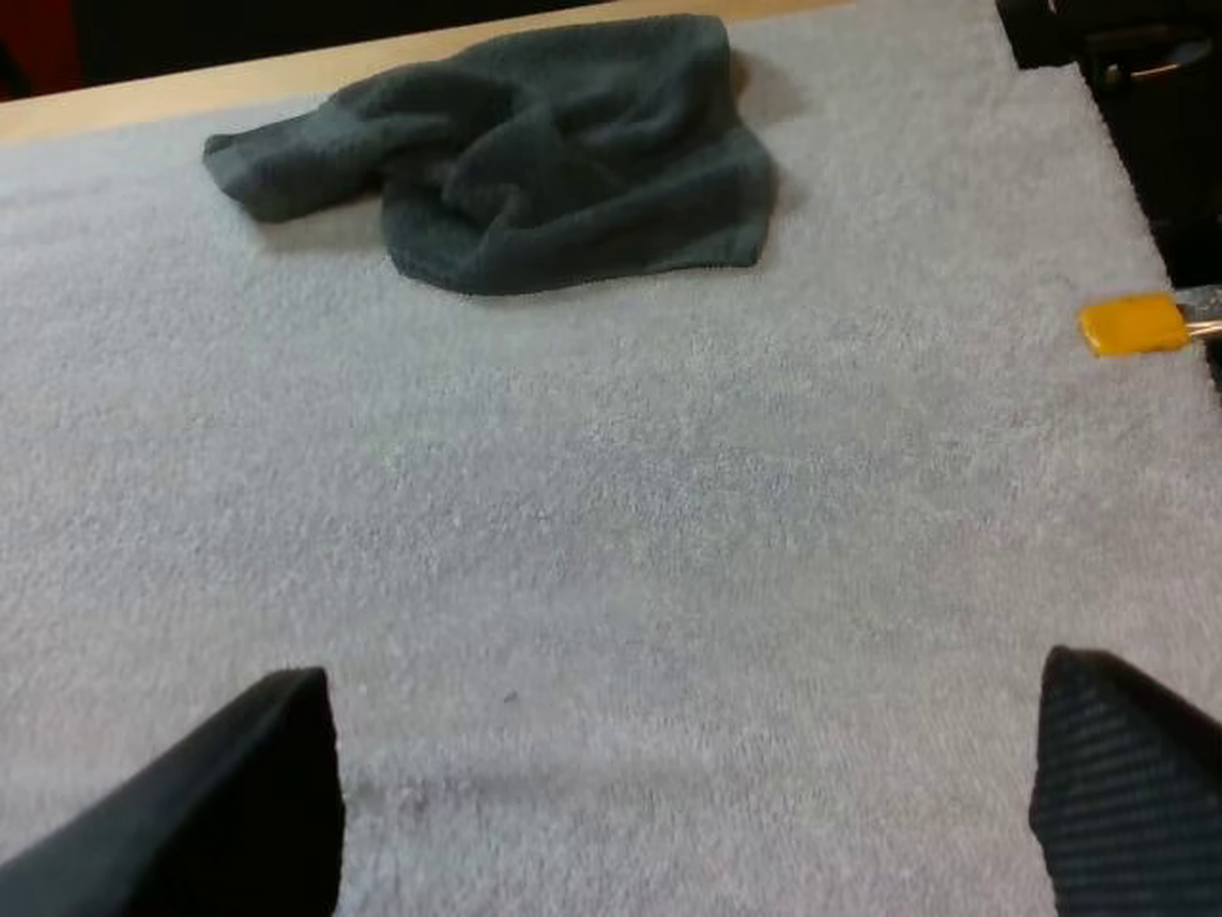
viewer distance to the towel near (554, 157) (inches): 21
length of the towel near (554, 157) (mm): 238
